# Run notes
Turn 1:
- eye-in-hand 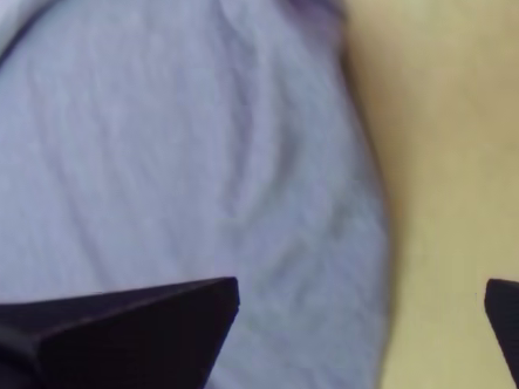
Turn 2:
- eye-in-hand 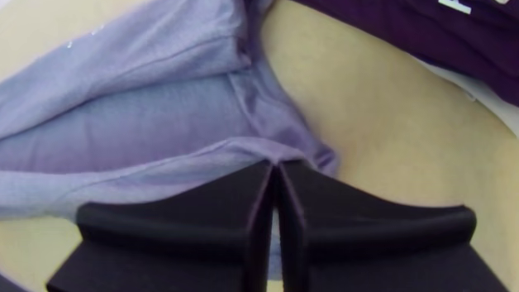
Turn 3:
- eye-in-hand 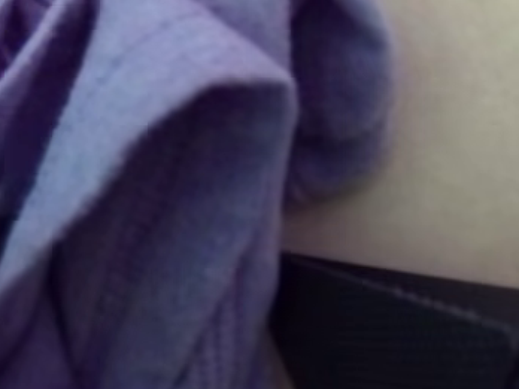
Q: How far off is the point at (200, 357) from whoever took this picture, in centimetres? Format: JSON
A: {"result_cm": 8}
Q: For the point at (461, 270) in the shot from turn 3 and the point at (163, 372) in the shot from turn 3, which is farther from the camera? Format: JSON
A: {"result": "point at (461, 270) in the shot from turn 3"}
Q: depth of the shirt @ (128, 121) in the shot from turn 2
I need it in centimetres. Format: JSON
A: {"result_cm": 25}
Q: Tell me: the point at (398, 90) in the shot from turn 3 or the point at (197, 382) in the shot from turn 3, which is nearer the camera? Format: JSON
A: {"result": "point at (197, 382) in the shot from turn 3"}
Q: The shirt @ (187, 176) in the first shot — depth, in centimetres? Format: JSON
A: {"result_cm": 20}
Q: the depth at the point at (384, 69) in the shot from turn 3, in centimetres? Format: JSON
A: {"result_cm": 10}
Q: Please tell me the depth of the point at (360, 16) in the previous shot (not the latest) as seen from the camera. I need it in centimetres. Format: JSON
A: {"result_cm": 21}
